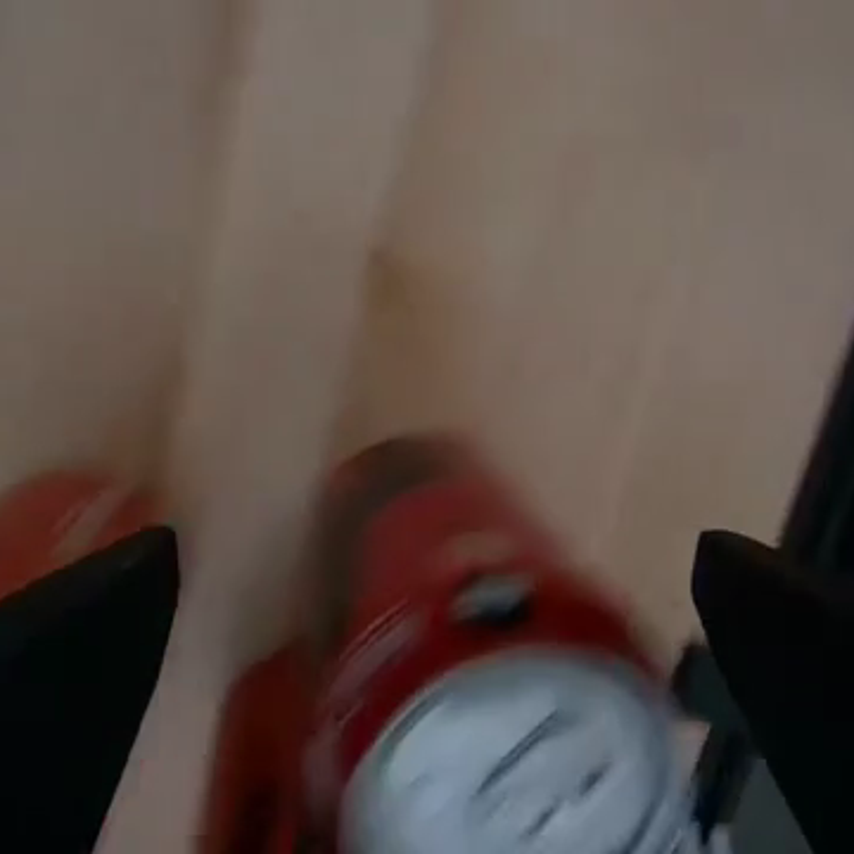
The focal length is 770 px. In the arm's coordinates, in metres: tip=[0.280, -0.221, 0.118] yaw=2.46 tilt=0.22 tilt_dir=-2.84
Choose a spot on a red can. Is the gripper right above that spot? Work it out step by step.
Red can: pixel (475, 653)
Where the gripper would land: (356, 427)
Error right in the picture ≈ 0.007 m
Error up in the picture ≈ -0.019 m
Picture right, in the arm's axes = (cos(yaw), sin(yaw)) = (cos(2.46), sin(2.46)) = (-0.777, 0.630)
Picture up, in the arm's axes = (-sin(yaw), cos(yaw)) = (-0.630, -0.777)
Move = error right × picture right + error up × picture up = 0.007 × (-0.777, 0.630) + (-0.019) × (-0.630, -0.777) = (0.007, 0.019) m
New position = tip + move = (0.280, -0.221) + (0.007, 0.019) = (0.287, -0.202) m
Length of the move = √(0.007² + 0.019²) = 0.02025 m
Lined up (within 0.02 m)? 0.02025 ≥ 0.02, so no
